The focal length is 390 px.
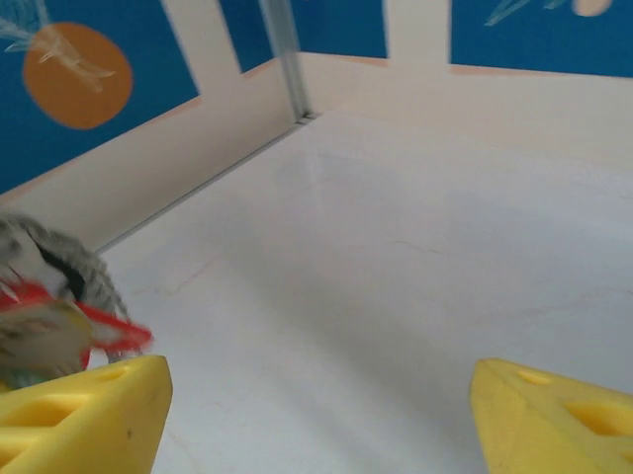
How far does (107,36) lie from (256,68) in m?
0.314

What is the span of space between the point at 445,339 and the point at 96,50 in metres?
0.688

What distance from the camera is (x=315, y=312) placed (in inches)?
18.57

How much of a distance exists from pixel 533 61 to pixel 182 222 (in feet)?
1.988

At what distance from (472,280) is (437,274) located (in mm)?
40

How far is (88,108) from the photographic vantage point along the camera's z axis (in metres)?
0.659

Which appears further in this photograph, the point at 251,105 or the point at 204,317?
the point at 251,105

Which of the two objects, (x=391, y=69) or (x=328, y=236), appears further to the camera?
(x=391, y=69)

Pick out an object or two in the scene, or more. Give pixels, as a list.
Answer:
- blurred red key (104, 321)

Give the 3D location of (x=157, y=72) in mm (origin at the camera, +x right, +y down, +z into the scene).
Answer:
(-292, -306, 718)

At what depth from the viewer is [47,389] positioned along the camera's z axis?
2.88 inches

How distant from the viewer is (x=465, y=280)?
0.460 metres

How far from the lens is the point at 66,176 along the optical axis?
0.675 meters

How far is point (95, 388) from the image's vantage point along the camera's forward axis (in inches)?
2.89

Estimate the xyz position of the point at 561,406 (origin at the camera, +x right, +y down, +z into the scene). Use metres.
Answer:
(0.044, 0.030, 0.068)

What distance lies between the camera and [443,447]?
331mm

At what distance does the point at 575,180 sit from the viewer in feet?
1.810
